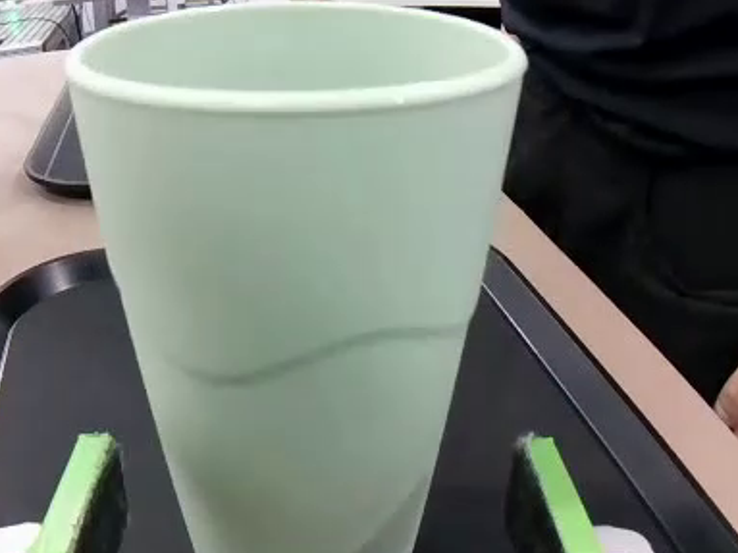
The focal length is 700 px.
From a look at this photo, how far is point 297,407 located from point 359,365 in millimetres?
15

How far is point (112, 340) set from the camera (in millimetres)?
310

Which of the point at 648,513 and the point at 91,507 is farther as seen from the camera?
the point at 648,513

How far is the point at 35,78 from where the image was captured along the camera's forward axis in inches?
29.01

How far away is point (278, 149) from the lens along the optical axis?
9.5 cm

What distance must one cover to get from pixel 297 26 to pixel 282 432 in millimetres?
95

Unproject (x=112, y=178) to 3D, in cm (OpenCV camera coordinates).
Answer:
(-4.1, -1.6, 10.6)

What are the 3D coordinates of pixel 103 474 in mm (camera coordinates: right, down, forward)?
(-47, 36, 115)

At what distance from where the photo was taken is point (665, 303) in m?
0.43

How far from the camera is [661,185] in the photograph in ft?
1.37

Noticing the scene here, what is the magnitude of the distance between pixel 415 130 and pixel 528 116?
432 mm

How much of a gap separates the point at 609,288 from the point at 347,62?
1.137 feet

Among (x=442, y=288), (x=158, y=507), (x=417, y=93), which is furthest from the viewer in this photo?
(x=158, y=507)

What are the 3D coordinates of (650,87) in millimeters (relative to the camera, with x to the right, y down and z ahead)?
(174, -114, 394)

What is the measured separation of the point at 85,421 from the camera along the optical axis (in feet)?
0.86

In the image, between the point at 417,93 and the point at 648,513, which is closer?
the point at 417,93

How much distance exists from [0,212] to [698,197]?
45.8cm

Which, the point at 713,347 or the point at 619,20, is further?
the point at 713,347

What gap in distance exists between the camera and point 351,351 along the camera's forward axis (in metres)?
0.12

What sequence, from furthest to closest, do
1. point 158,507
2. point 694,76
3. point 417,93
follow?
point 694,76 > point 158,507 > point 417,93

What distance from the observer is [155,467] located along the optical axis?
24.5 centimetres

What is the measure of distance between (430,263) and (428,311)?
0.01 m

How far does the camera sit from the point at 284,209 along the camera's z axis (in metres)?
0.10
